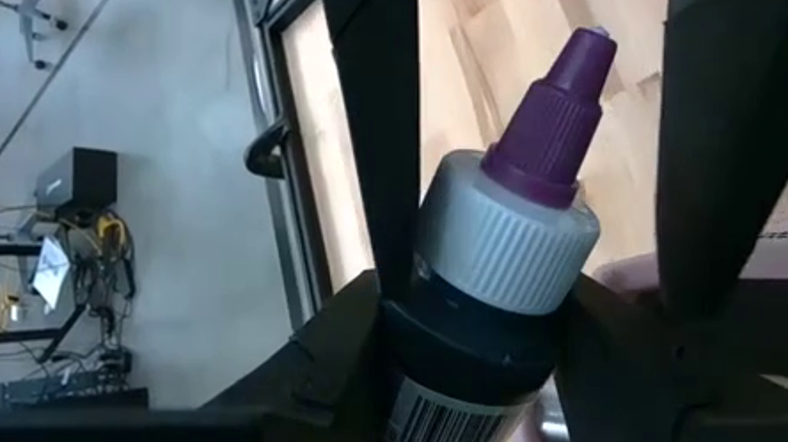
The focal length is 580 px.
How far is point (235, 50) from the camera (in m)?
2.401
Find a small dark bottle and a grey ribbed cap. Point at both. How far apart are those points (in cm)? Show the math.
Small dark bottle: at (458, 378), depth ≈ 8.0 cm
Grey ribbed cap: at (513, 226), depth ≈ 7.7 cm
Difference in the image plane ≈ 2.3 cm
Depth difference = 8.0 - 7.7 = 0.3 cm
Distance = sqrt(difference in the image plane^2 + depth difference^2) = sqrt(2.3^2 + 0.3^2) = 2.3 cm
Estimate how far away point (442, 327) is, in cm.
8.0
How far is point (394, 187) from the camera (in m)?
0.079
